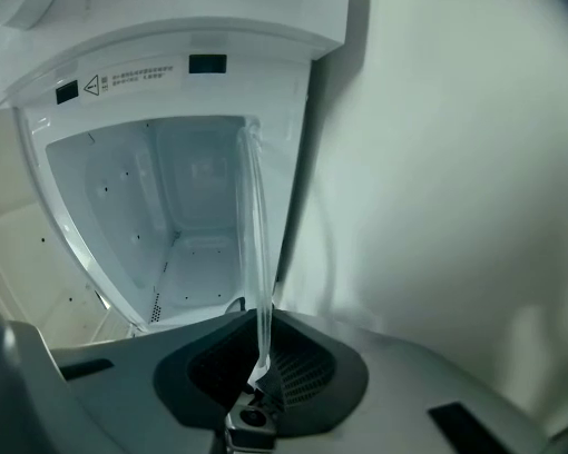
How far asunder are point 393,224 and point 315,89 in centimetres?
12.1

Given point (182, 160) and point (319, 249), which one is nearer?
point (319, 249)

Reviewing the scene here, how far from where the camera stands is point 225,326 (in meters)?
0.076

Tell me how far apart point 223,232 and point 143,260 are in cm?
21.1

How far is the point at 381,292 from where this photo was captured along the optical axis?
0.274 feet

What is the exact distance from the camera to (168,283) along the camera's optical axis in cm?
27.8

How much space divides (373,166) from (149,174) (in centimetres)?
36.5

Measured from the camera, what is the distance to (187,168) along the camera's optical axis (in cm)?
31.2

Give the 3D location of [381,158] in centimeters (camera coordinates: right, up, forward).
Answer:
(5.0, 3.5, 7.8)

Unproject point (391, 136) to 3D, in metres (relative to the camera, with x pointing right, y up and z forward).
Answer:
(0.052, 0.043, 0.070)

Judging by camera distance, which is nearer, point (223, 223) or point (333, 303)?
point (333, 303)

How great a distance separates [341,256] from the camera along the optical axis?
0.117m

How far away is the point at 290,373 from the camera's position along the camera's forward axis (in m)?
0.079

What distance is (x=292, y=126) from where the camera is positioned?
108 mm

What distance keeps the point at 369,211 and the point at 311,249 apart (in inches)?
2.94

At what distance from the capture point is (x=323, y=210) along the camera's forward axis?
0.134 m

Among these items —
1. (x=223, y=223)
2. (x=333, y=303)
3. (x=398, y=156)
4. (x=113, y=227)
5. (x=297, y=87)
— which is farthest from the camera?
(x=223, y=223)
